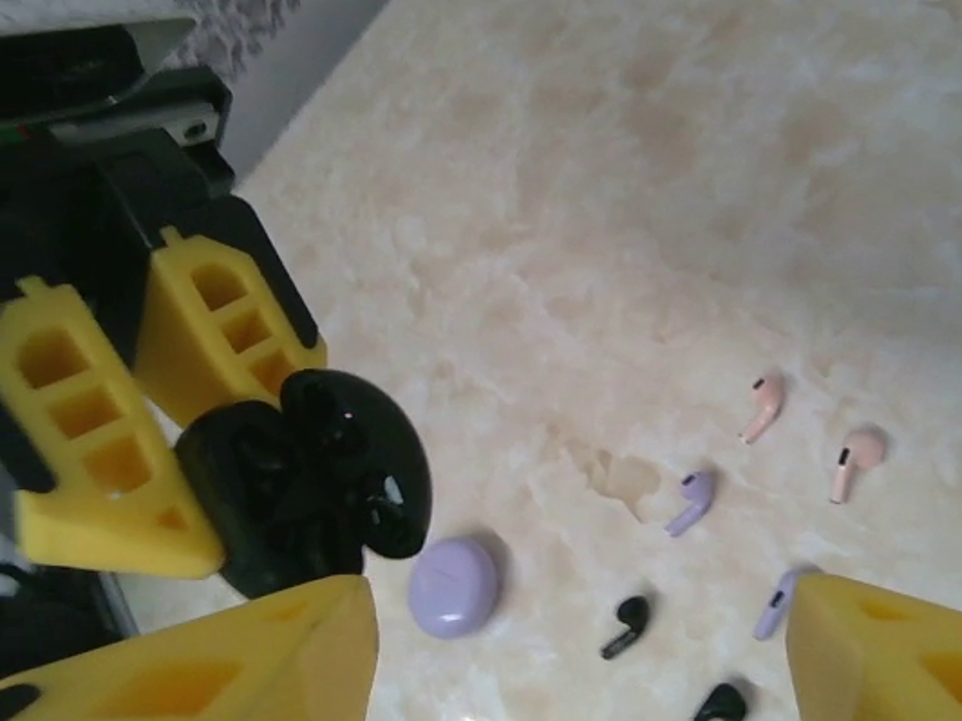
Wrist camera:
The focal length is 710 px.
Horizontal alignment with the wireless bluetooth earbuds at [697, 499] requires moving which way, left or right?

The answer is right.

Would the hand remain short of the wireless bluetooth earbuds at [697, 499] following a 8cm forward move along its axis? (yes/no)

Yes.

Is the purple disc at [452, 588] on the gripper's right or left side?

That's left.

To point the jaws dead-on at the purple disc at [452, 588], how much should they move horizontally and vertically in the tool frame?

The gripper should go 6.2cm left and 18.9cm down.

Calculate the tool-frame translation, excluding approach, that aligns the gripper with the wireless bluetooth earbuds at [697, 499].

Shift 5.4cm right and 13.4cm down.

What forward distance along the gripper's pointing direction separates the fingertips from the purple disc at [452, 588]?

19.3cm or so.

